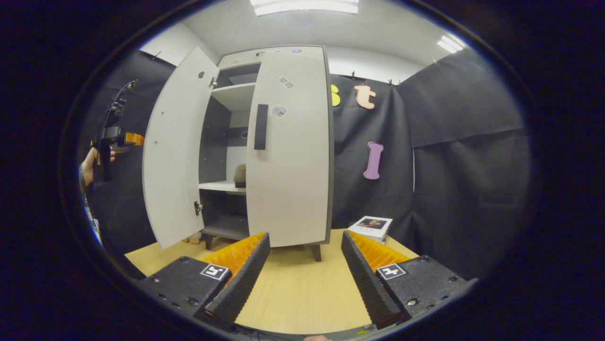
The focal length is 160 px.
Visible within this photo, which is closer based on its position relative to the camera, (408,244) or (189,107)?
(189,107)

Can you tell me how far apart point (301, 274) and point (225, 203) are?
0.55m

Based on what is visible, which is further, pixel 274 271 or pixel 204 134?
pixel 204 134

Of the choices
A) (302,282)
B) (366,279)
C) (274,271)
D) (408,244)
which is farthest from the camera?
(408,244)

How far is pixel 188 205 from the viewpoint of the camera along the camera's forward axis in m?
0.40

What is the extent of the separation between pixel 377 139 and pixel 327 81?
66.1 cm

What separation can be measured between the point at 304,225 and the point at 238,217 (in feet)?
1.16

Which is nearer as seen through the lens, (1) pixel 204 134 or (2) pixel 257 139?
(2) pixel 257 139

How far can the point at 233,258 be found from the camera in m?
0.09

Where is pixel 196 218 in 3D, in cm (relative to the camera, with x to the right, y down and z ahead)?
(-39.8, 18.7, 43.4)

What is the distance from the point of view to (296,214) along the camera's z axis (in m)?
0.46

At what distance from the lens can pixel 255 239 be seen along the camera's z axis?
128 mm

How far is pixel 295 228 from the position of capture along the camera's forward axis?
0.46m

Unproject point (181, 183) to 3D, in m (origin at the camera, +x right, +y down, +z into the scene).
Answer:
(-0.400, 0.037, 0.376)

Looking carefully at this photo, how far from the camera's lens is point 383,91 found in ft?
3.08

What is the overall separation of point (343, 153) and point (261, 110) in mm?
700

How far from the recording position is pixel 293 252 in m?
0.55

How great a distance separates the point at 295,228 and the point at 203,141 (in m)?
0.52

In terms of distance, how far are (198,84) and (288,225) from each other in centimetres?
67.3

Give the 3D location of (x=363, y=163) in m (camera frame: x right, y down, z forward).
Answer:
(0.410, -0.081, 0.965)

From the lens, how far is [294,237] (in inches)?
18.11

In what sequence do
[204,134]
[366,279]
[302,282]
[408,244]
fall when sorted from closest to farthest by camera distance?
[366,279], [302,282], [204,134], [408,244]

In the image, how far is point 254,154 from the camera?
1.396ft
